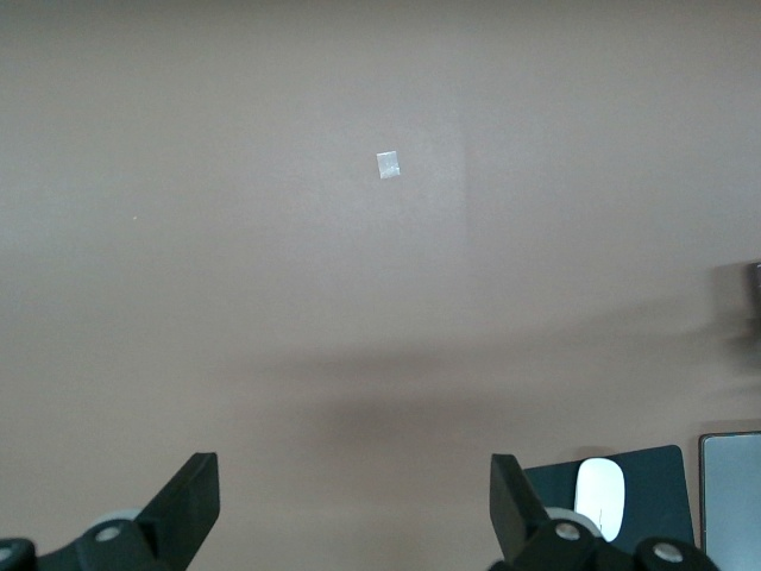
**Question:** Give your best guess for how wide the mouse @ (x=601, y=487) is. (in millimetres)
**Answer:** around 59 millimetres

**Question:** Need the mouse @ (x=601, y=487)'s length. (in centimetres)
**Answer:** around 8.3 centimetres

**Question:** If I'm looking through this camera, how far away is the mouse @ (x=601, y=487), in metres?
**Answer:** around 0.559 metres

